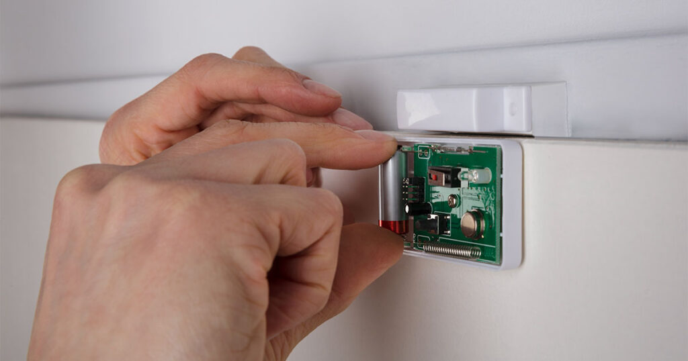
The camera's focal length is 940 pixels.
what's the real distance the cylindrical battery @ 393,194 to point 365,201
Use mm. No need to be exact. Tell me briefly.
About 32 mm, straight-line.
Depth-wise, which is further back, point 605,176 or the cylindrical battery? Tell me briefly.
It would be the cylindrical battery.
From where this photo was taken, how far away is point 365,201, in mm? No need to be exact. Tell me briefly.
The depth is 370 mm.
Estimate how far from the lens point 544,155 is. Use mm. No need to be exact. Tell me briefly.
The camera is 308 mm from point 544,155.
